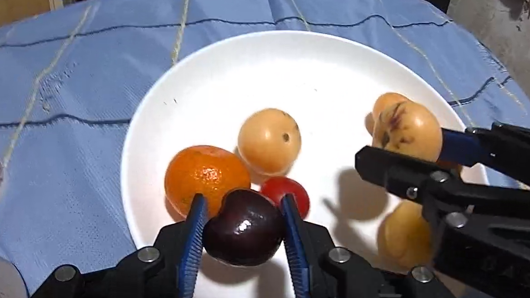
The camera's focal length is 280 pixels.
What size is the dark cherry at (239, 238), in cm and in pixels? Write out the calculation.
Real span ≈ 3.1 cm
Opposite edges: (223, 263), (267, 198)
Span in the image = √((267 − 223)² + (263 − 198)²) = 78 px
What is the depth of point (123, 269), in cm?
6.9
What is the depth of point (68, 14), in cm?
35.0
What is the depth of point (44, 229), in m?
0.15
